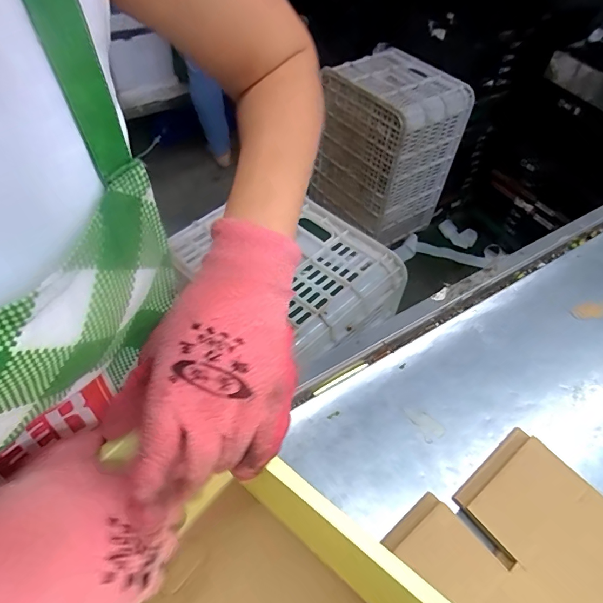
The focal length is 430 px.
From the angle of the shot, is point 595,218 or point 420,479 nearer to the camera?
point 420,479

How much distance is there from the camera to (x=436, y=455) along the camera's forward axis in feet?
1.301

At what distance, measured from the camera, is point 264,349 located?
0.220 metres

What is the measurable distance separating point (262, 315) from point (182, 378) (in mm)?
51

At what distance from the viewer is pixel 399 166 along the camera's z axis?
1465 millimetres

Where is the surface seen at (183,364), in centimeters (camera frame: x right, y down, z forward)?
(-5.6, 3.0, 20.4)

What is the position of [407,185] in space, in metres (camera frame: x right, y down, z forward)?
(0.390, -0.425, 1.579)

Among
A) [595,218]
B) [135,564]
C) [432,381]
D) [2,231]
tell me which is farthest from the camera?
[595,218]

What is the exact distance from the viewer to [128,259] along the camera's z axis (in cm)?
18.5

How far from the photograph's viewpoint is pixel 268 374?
0.217m

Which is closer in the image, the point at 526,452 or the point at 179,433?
the point at 179,433

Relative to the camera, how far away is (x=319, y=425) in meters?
0.412

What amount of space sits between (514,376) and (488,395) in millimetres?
42

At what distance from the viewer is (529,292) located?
54.4 centimetres

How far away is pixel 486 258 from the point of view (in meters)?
1.773

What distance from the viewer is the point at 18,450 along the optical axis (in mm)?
231

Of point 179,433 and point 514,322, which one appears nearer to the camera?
point 179,433

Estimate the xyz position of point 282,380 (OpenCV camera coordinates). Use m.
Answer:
(-0.010, 0.041, 0.222)

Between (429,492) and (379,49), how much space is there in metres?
1.774

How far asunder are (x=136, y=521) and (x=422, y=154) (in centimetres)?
151.7

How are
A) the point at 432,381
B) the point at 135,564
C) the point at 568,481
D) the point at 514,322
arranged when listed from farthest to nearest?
the point at 514,322, the point at 432,381, the point at 568,481, the point at 135,564

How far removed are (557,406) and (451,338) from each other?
0.396 ft

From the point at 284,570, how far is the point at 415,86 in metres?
1.598
